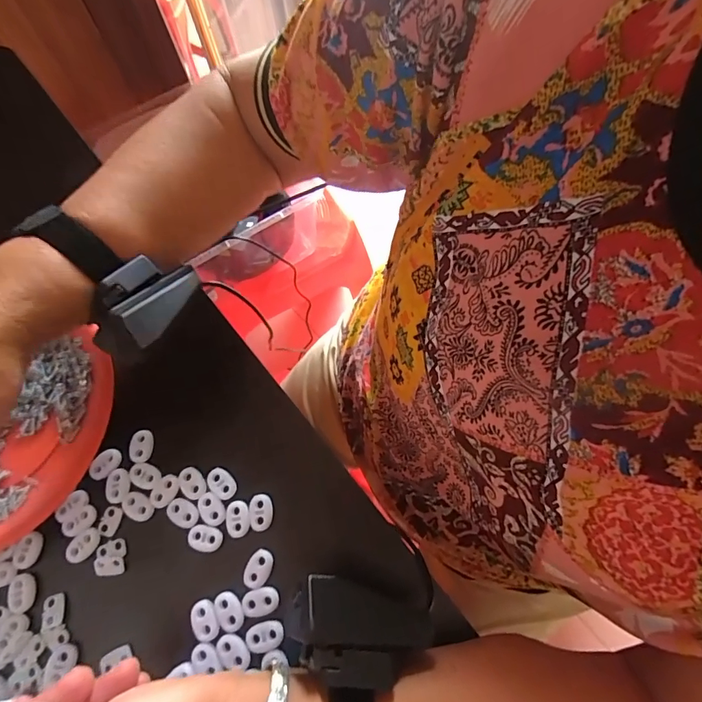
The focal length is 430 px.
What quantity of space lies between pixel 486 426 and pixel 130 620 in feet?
0.830

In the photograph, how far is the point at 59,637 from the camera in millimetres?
272

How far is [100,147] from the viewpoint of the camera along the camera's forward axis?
24.73 inches

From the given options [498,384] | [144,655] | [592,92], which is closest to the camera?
[592,92]

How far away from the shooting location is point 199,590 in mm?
277

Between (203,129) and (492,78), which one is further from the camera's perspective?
(203,129)

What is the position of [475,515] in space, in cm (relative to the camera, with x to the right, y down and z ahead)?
(8.7, 11.5, 30.4)

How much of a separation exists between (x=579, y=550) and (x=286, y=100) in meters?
0.286

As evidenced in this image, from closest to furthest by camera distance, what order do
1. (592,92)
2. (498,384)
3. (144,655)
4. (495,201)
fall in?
(592,92) < (495,201) < (498,384) < (144,655)

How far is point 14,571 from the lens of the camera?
284 millimetres

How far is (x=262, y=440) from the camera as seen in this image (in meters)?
0.389

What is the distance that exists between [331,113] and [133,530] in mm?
293

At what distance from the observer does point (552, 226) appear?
179 mm

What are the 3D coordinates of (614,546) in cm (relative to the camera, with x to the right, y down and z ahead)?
(12.1, 9.0, 19.9)

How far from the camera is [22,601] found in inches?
10.95

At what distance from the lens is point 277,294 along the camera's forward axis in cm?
69.8

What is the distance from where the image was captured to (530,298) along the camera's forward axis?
20.4cm

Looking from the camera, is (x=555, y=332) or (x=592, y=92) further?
(x=555, y=332)

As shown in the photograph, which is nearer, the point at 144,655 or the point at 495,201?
the point at 495,201

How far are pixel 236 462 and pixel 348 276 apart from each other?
0.464 m

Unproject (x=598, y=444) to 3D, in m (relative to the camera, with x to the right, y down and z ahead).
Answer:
(0.111, 0.042, 0.195)

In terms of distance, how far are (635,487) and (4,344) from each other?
0.290 meters

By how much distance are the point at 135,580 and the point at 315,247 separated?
53.9 cm
